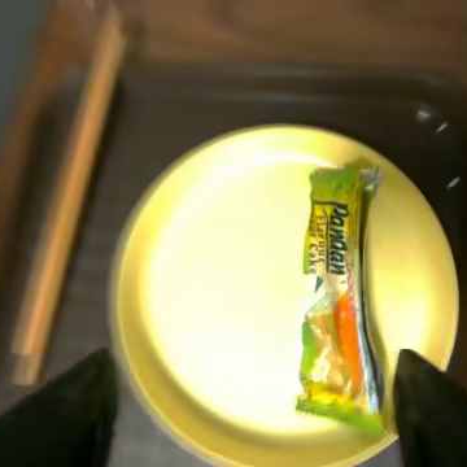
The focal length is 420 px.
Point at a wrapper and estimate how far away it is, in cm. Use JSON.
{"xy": [339, 318], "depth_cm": 22.2}
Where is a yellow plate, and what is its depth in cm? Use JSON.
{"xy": [203, 286], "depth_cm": 25.7}
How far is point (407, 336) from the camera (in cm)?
22.0
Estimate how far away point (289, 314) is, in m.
0.243
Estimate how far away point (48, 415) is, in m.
0.065
